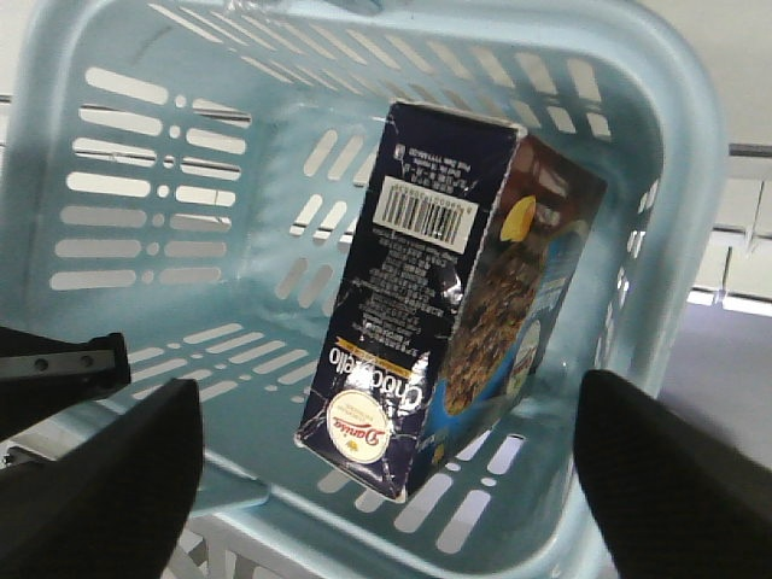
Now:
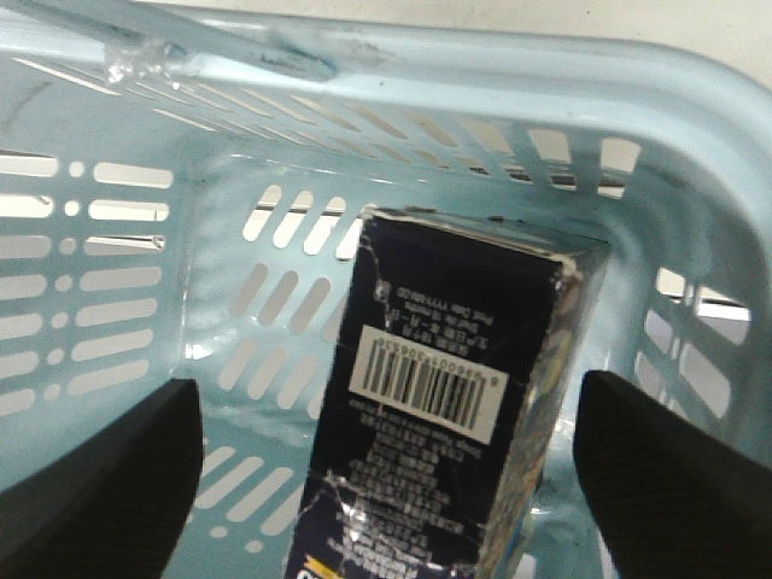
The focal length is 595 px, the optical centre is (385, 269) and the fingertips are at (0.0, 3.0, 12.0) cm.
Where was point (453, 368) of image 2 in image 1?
[442, 202]
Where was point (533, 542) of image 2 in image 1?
[524, 426]
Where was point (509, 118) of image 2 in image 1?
[499, 42]
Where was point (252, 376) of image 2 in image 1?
[303, 288]
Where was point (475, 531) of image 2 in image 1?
[451, 315]
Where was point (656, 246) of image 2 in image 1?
[638, 181]
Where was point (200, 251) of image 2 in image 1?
[268, 184]
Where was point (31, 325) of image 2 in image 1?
[138, 219]
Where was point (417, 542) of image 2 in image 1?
[412, 321]
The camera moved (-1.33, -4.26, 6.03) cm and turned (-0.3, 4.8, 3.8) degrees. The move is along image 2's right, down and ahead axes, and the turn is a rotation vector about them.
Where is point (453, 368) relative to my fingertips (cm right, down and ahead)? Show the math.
Same point in image 1: (442, 202)
Lens distortion: small
Corrected for the turn = (442, 202) rotated by (0.3, -4.8, -3.8) degrees = (387, 197)
Disparity in y = 197 - 368 = -171 px
Pixels from centre = 197 - 269 = -72 px
Depth = (focal length · move down - pixels from centre · move ahead) / disparity = (595 · (-4.26) - (-72) · 6.03) / (-171) = (-2534.7 - (-434.16)) / (-171) = -2100.54 / (-171) = 12.3 cm
Right of the camera = (x - centre x) · depth / focal length = (453 - 385) · 12.3 / 595 = 1.4 cm
Down from the camera = (y - centre y) · depth / focal length = (368 - 269) · 12.3 / 595 = 2.0 cm
Offset = (right, down, depth) - fingertips = (1.4, 2.0, 12.3) - (0.0, 3.0, 12.0) = (1.4, -1.0, 0.3) cm
Between the fingers? maybe
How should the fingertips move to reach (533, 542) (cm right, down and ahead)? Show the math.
Same point in image 1: (524, 426)
Lens distortion: small
Corrected for the turn = (524, 426) rotated by (0.3, -4.8, -3.8) degrees = (482, 412)
Disparity in y = 412 - 542 = -130 px
Pixels from centre = 412 - 269 = 143 px
Depth = (focal length · move down - pixels from centre · move ahead) / disparity = (595 · (-4.26) - 143 · 6.03) / (-130) = (-2534.7 - 862.29) / (-130) = -3396.99 / (-130) = 26.1 cm
Right of the camera = (x - centre x) · depth / focal length = (533 - 385) · 26.1 / 595 = 6.5 cm
Down from the camera = (y - centre y) · depth / focal length = (542 - 269) · 26.1 / 595 = 12.0 cm
Offset = (right, down, depth) - fingertips = (6.5, 12.0, 26.1) - (0.0, 3.0, 12.0) = (6.5, 9.0, 14.1) cm
Between the fingers? no
